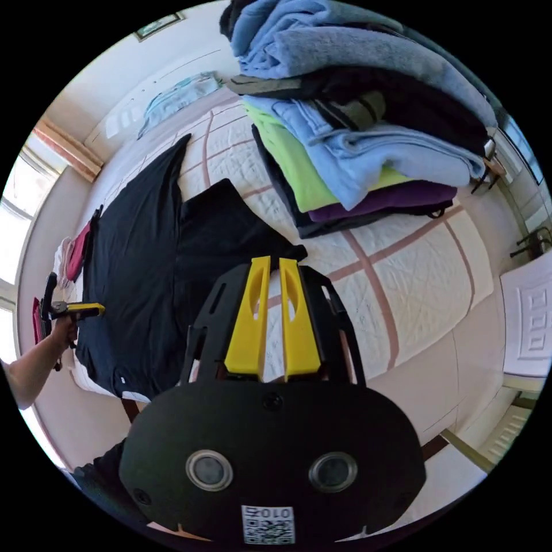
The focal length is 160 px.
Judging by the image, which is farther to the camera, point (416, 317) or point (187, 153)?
point (187, 153)

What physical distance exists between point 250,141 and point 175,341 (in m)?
0.492

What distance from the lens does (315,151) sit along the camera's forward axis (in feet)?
0.382

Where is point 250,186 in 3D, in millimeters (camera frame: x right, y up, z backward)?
(-53, 189, -286)

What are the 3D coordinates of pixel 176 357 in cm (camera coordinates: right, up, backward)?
(-18.1, -13.9, -23.7)

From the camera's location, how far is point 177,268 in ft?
0.858

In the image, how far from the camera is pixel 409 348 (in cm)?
18.2

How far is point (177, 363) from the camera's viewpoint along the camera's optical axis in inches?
9.29

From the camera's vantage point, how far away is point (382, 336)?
0.638 ft

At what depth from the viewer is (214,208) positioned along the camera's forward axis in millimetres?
277

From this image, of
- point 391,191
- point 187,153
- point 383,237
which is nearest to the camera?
point 391,191

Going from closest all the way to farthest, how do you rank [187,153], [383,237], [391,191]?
[391,191]
[383,237]
[187,153]

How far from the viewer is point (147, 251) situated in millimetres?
291

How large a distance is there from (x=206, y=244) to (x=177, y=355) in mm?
206

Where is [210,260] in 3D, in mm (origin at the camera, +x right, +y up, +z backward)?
(-112, 33, -255)

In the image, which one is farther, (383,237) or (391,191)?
(383,237)

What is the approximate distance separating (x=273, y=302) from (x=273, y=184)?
0.213 meters

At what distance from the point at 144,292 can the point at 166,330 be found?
107 mm

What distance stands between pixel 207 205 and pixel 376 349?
382 mm

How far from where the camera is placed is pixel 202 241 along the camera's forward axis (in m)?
0.266

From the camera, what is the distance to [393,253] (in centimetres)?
21.5

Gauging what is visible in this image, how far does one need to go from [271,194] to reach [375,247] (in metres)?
0.204

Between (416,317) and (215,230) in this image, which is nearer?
(416,317)
